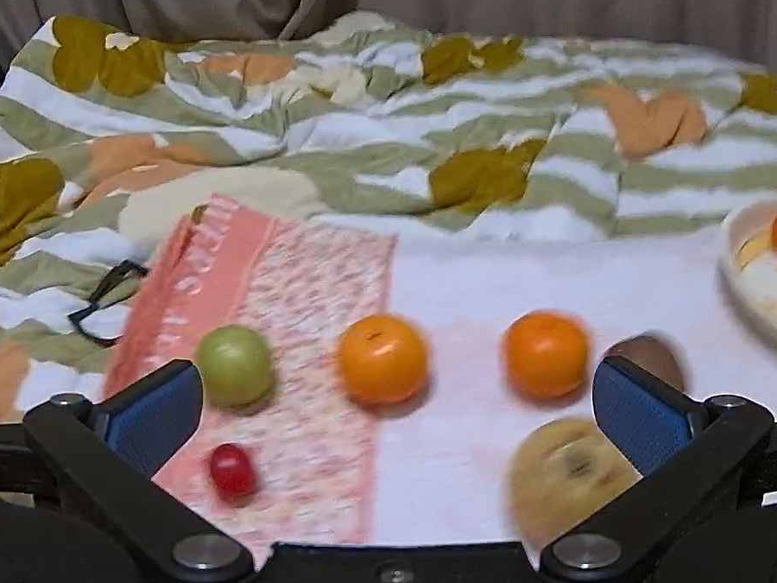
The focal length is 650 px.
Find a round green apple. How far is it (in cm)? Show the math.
Location: (231, 356)
Opposite edges: (225, 325), (244, 405)
Size in pixels = √((244 − 225)² + (405 − 325)²) = 82 px
Actual size ≈ 5.1 cm
Depth = focal length × actual size / size in pixels = 650 × 5.1 / 82 = 40.4 cm
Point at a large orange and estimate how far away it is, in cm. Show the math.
Location: (380, 351)
Opposite edges: (372, 315), (394, 402)
Size in pixels = √((394 − 372)² + (402 − 315)²) = 90 px
Actual size ≈ 5.5 cm
Depth = focal length × actual size / size in pixels = 650 × 5.5 / 90 = 39.7 cm
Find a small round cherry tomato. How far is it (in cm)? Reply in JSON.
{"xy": [231, 469], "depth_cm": 33.2}
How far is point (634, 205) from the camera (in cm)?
89.7
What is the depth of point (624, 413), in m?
0.12
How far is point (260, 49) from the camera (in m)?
1.38
